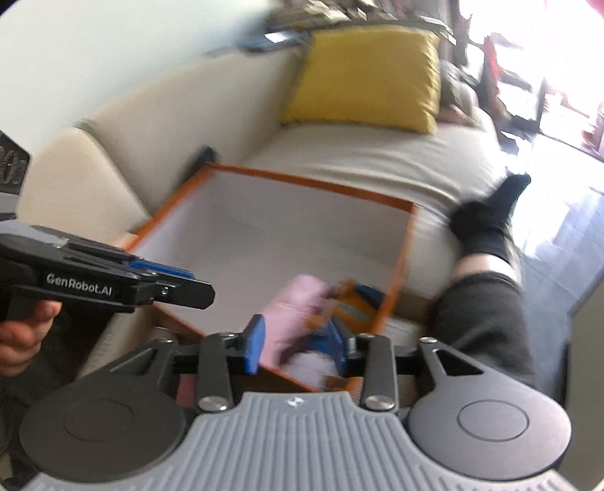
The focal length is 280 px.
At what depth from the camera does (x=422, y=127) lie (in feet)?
2.031

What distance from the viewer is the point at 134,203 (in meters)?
0.477

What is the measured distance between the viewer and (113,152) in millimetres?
439

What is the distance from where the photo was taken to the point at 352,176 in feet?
1.698

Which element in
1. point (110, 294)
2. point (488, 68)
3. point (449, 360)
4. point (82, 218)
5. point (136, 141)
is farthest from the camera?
point (488, 68)

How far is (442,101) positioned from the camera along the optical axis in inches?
27.95

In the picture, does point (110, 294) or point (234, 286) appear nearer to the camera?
point (110, 294)

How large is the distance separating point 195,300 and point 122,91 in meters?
0.708

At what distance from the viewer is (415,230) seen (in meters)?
0.403

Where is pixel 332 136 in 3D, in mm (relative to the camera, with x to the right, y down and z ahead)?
(95, -297, 668)

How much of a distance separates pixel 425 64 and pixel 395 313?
73.3 cm

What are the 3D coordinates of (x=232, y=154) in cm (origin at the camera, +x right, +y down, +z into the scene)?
(-15.5, -25.0, 66.8)

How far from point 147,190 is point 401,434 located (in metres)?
0.573

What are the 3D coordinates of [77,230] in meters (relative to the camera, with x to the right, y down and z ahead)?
(-0.374, -0.042, 0.386)

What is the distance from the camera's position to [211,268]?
1.308 ft

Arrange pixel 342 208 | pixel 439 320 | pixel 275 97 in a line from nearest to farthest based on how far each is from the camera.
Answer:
1. pixel 439 320
2. pixel 342 208
3. pixel 275 97

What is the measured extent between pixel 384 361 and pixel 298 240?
0.341m

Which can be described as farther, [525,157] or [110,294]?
[525,157]

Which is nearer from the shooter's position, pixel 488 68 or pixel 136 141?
pixel 136 141

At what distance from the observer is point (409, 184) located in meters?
0.473

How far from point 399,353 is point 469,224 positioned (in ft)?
1.219

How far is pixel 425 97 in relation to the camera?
0.621 metres

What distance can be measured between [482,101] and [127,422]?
187.9 centimetres
